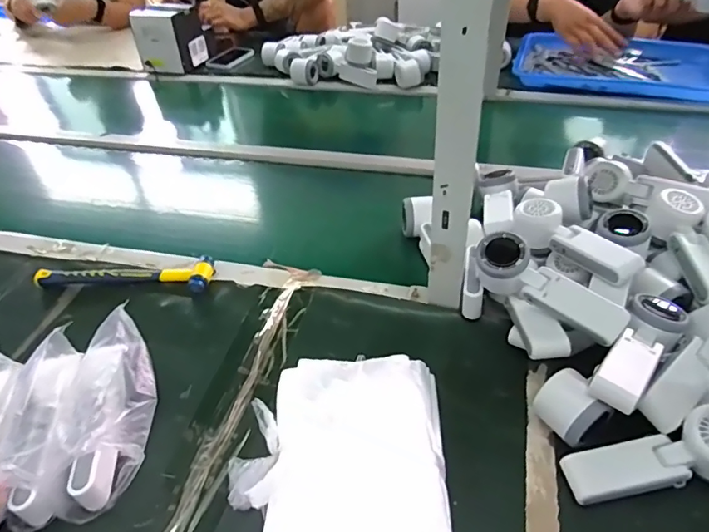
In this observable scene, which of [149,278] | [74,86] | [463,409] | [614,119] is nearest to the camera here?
[463,409]

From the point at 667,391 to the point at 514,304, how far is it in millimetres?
166

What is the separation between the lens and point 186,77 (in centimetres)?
131.6

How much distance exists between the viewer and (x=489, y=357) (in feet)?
1.822

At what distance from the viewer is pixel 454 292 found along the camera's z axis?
0.612 metres

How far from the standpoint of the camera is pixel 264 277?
2.283 ft

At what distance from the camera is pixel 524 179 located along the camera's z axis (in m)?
0.778

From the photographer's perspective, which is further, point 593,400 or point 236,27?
point 236,27

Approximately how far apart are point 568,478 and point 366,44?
1017 mm

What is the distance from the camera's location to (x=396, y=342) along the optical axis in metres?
0.600

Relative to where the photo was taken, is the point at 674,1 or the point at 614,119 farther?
the point at 614,119

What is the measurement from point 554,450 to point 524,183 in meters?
0.426

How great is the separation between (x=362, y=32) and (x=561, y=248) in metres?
0.985

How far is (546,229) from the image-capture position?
617 mm

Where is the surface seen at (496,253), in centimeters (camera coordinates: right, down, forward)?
(15.9, -1.4, 55.3)

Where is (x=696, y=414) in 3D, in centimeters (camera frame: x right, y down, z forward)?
(31.2, 13.5, 45.1)

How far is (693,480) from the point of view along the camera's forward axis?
439mm

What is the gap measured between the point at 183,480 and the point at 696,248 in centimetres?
61.6

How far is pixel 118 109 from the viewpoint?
172.5 centimetres

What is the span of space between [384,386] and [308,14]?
4.543ft

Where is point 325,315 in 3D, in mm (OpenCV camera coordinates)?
(-36, 61, 622)

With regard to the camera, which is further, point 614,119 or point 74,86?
point 74,86

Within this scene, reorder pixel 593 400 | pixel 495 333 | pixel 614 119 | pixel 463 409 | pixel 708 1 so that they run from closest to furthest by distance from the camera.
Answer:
pixel 593 400
pixel 463 409
pixel 495 333
pixel 708 1
pixel 614 119
